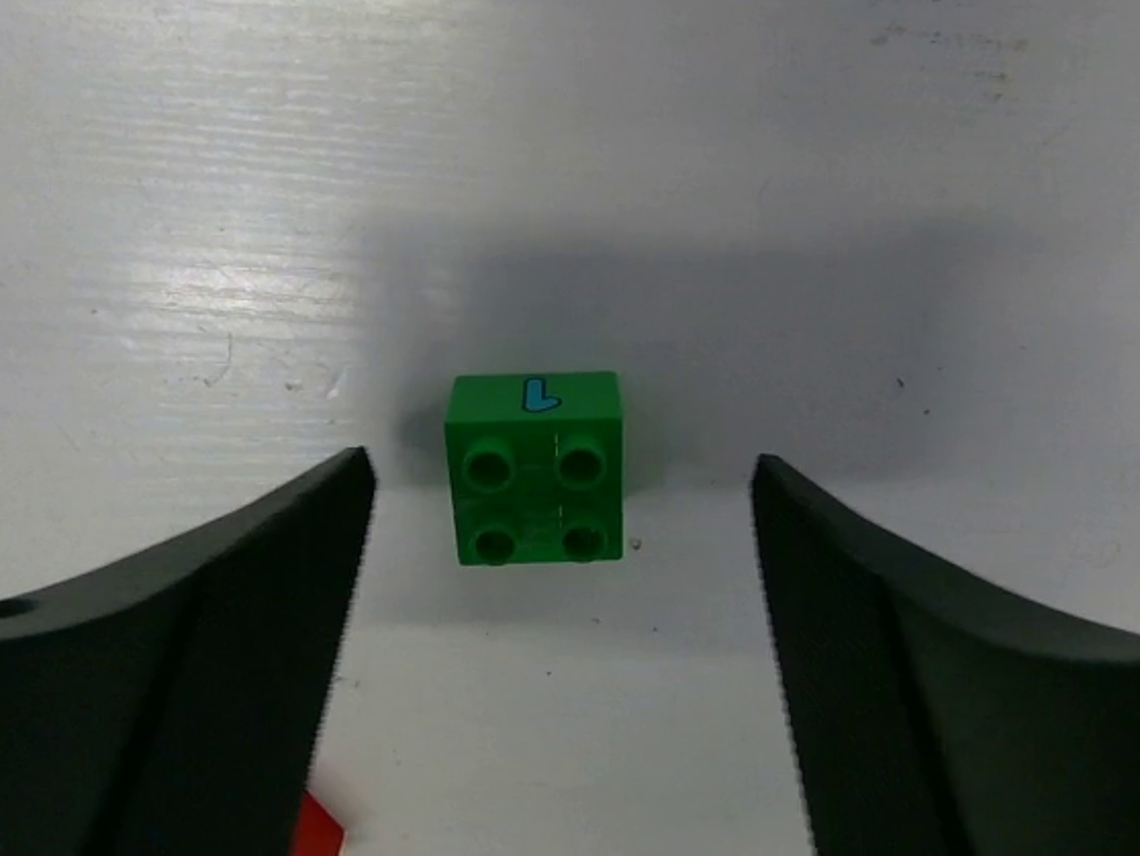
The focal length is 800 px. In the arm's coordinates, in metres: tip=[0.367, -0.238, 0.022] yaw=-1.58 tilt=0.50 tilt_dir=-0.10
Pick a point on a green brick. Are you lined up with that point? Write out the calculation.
Green brick: at (534, 468)
Where the gripper would land: (560, 465)
Error right in the picture ≈ -0.005 m
Error up in the picture ≈ 0.003 m
Picture right, in the arm's axes = (cos(yaw), sin(yaw)) = (cos(-1.58), sin(-1.58)) = (-0.009, -1.000)
Picture up, in the arm's axes = (-sin(yaw), cos(yaw)) = (1.000, -0.009)
Move = error right * picture right + error up * picture up = -0.005 * (-0.009, -1.000) + 0.003 * (1.000, -0.009) = (0.003, 0.005) m
Target = tip + move = (0.367, -0.238) + (0.003, 0.005) = (0.370, -0.233) m
Length of the move = sqrt(0.003^2 + 0.005^2) = 0.006 m
Lined up (within 0.02 m)? 0.006 < 0.02, so yes
